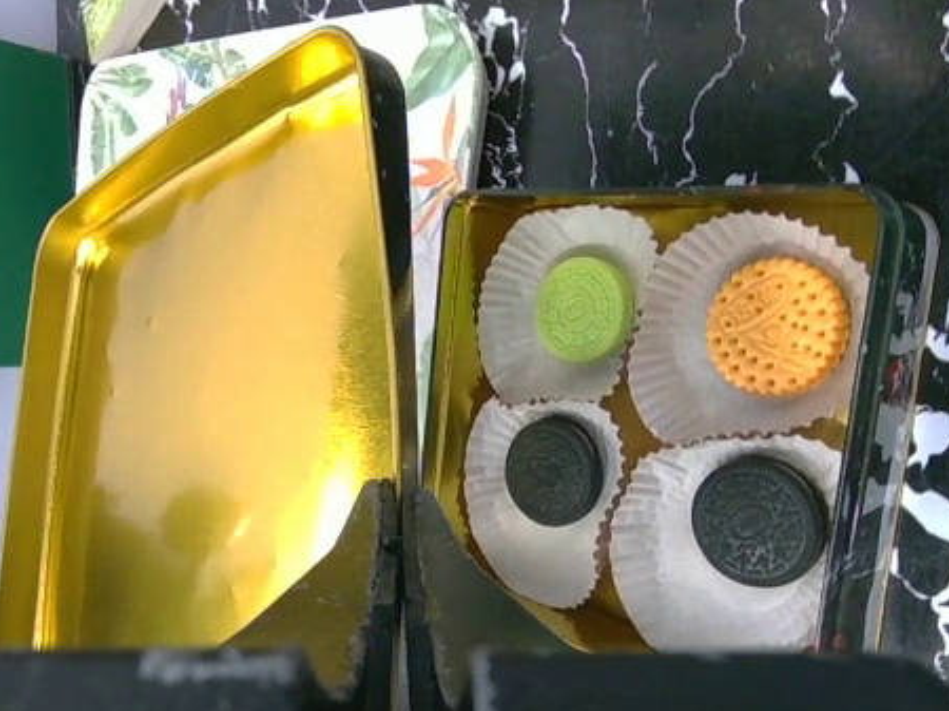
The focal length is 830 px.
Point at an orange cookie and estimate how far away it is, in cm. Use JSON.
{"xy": [779, 321], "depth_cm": 28.0}
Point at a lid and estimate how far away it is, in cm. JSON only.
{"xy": [218, 374], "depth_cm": 21.1}
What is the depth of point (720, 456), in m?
0.298
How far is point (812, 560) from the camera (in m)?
0.273
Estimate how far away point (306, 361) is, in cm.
18.6
